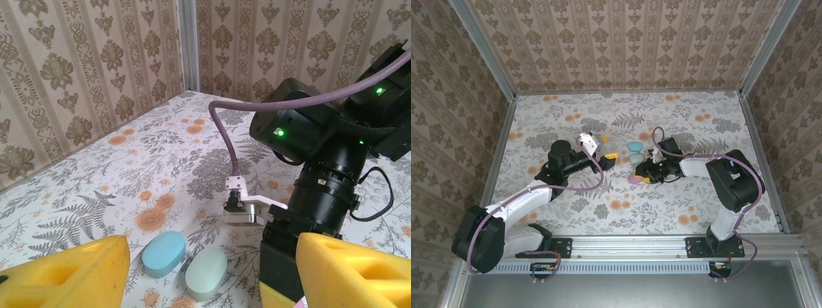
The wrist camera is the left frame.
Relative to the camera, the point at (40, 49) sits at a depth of 46.6 cm.
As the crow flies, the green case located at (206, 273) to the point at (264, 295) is 8.1 cm.
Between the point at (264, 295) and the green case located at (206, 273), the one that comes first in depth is the point at (264, 295).
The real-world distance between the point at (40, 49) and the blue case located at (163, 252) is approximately 44.3 cm.
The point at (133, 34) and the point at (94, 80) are 16.3 cm apart.
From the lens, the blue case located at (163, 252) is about 30.8 cm away.
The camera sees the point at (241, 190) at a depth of 29.2 cm.
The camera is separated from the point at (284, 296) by 21.8 cm.
